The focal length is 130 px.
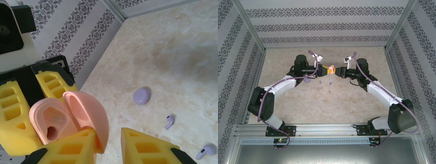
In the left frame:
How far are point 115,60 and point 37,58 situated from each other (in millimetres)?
472

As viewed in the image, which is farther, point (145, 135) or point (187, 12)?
point (187, 12)

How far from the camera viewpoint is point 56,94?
111mm

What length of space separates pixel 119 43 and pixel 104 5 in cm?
26.3

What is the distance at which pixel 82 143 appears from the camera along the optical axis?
0.070 m

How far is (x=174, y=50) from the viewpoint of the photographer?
0.393 metres

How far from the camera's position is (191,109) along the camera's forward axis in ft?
0.926

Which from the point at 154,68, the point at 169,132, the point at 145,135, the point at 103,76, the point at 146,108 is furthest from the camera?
the point at 103,76

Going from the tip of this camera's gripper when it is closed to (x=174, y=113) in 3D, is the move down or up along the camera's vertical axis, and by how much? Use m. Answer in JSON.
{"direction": "down", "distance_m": 0.032}

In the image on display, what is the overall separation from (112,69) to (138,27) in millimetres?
228

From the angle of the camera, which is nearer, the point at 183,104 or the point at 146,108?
the point at 183,104

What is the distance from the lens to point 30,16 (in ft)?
0.414

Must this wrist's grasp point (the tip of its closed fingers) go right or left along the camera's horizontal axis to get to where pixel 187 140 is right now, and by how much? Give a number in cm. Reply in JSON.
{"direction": "right", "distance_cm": 15.4}

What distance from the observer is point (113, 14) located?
78.0 centimetres

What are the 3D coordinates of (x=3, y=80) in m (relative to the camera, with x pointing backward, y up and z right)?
(-0.120, 0.003, -0.096)

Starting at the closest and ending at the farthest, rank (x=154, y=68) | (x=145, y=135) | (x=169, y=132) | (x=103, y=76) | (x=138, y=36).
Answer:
(x=145, y=135) < (x=169, y=132) < (x=154, y=68) < (x=138, y=36) < (x=103, y=76)

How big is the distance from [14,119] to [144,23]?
2.008ft

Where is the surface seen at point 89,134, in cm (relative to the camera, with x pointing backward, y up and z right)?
(-7.9, -3.0, -1.2)

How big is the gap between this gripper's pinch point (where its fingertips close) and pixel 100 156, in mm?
352

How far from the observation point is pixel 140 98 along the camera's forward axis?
0.374 meters

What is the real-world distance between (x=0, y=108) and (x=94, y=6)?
0.759 meters

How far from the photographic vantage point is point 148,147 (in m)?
0.071

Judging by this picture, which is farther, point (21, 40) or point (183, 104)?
point (183, 104)

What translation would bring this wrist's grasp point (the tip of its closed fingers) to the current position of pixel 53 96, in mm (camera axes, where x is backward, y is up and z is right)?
(-14, 25, -46)

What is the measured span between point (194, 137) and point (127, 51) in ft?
1.336

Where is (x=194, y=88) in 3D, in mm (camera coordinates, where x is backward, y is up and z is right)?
(-299, -12, 192)

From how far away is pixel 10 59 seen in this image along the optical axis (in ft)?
0.437
